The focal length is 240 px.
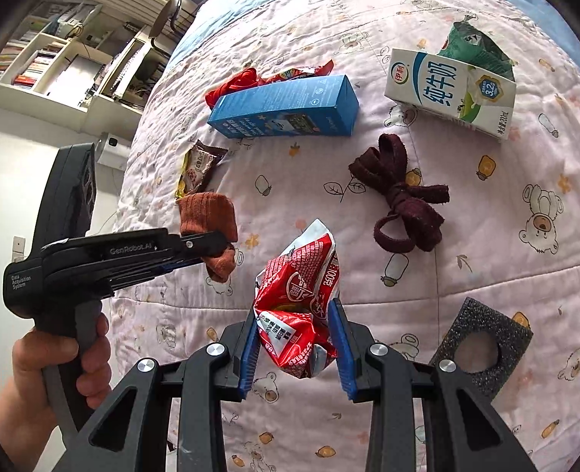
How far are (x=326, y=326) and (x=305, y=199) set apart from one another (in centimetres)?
13.7

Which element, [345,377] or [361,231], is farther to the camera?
[361,231]

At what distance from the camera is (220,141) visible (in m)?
0.311

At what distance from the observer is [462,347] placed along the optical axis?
12.5 centimetres

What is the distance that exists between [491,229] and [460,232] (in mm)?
29

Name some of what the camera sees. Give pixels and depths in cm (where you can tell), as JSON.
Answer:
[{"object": "dark maroon cloth band", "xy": [402, 197]}, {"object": "red wrapper", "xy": [295, 72], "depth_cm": 23.7}, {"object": "sock", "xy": [207, 212], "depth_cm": 19.3}]

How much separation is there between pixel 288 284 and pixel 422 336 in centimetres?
12.0

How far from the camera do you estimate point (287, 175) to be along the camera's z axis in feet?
0.783

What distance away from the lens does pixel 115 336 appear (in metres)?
0.405

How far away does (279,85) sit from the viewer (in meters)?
0.210

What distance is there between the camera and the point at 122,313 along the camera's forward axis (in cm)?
39.6

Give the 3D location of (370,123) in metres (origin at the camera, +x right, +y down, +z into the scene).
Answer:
(0.078, -0.111, 0.202)

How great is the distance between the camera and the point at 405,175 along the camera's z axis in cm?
17.1

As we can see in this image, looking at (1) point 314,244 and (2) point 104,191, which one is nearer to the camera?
(1) point 314,244

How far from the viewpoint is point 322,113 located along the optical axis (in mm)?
185

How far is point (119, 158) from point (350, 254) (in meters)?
1.579

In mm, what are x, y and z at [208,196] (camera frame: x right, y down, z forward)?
(-71, -35, 194)

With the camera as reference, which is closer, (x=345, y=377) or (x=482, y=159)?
(x=345, y=377)
